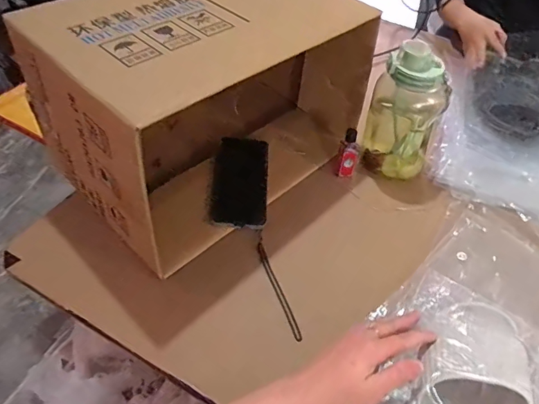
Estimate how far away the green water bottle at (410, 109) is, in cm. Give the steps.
Endpoints: (426, 41), (373, 171)
Real size ≈ 21.5 cm
Size in the image = √((426 - 373)² + (171 - 41)²) = 140 px
Focal length ≈ 450 px
Distance = focal length · real size / size in the image = 450 · 21.5 / 140 = 69.1 cm
